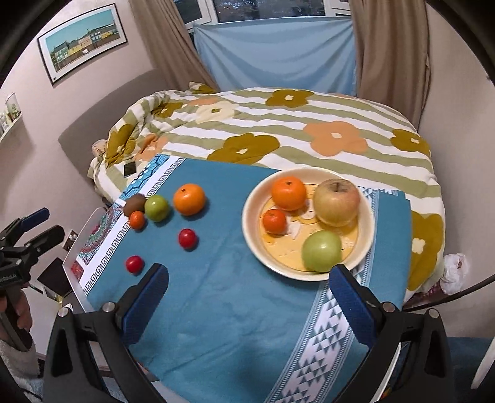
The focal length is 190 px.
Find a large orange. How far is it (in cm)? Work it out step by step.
Pixel: (189, 199)
Endpoints: (178, 211), (201, 188)
Size in pixels = √((201 - 178)² + (211 - 188)²) = 33 px
Actual size ≈ 5.9 cm
Distance from the camera = focal length · actual size / size in pixels = 190 · 5.9 / 33 = 34.0 cm
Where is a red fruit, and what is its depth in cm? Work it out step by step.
Pixel: (188, 238)
Endpoints: (188, 228), (188, 248)
Size in pixels = 248 - 228 = 20 px
Actual size ≈ 3.2 cm
Distance from the camera = focal length · actual size / size in pixels = 190 · 3.2 / 20 = 30.4 cm
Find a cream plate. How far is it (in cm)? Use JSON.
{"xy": [258, 197], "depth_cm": 31.0}
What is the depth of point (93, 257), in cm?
33.0
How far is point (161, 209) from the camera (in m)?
0.329
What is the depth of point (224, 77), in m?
1.368
